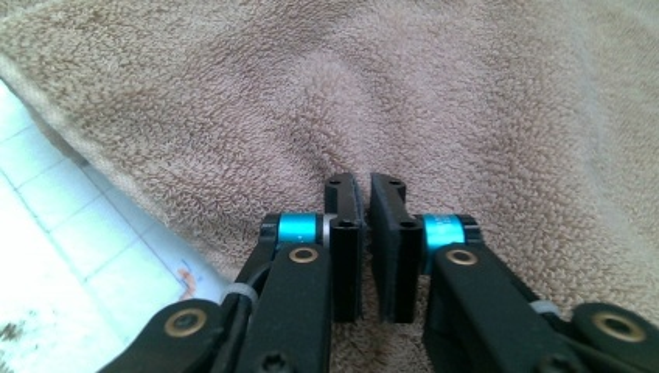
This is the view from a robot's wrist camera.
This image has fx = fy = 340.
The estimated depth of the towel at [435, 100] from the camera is 138 millimetres.
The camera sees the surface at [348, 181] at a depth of 97 millimetres.
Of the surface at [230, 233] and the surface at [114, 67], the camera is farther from the surface at [114, 67].
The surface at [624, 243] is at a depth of 100 millimetres.
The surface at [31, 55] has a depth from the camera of 111 millimetres.
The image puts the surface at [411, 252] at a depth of 78 millimetres.
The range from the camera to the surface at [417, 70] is 149 millimetres.
